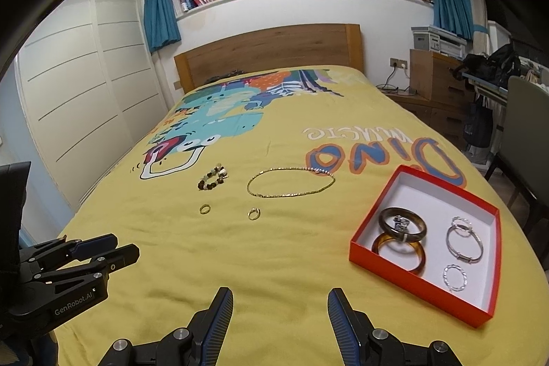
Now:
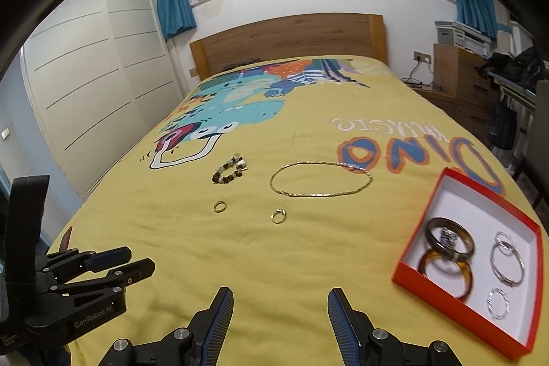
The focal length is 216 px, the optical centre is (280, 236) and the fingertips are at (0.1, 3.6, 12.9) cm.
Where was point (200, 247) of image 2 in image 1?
[190, 243]
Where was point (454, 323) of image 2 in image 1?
[409, 294]
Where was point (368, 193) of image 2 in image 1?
[330, 191]
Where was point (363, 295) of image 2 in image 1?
[321, 273]
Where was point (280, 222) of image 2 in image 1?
[254, 219]
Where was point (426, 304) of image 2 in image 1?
[381, 278]
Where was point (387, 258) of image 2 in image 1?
[344, 242]
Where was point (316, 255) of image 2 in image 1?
[283, 243]
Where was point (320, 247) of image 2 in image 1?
[286, 236]
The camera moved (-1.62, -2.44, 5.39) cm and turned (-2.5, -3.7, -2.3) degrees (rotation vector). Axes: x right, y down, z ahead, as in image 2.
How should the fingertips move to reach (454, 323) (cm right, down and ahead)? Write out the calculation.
Match in image 1: (409, 294)
Lens distortion: too large to triangulate
Depth by eye ≈ 15.1 cm
Right of the camera ≈ 17.6 cm
Down from the camera ≈ 8.8 cm
Offset = (right, down, depth) - fingertips = (17.6, 8.8, 15.1) - (0.1, 3.6, 12.9) = (17.5, 5.2, 2.2) cm
Would closing now pinch that exact spot? no
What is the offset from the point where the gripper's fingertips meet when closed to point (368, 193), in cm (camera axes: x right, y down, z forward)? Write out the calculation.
Match in image 1: (330, 191)
Lens distortion: too large to triangulate
Depth by eye ≈ 28.3 cm
Right of the camera ≈ 12.4 cm
Down from the camera ≈ -6.1 cm
Offset = (right, down, depth) - fingertips = (12.4, -6.1, 28.3) - (0.1, 3.6, 12.9) = (12.3, -9.7, 15.4) cm
Would closing now pinch that exact spot? no
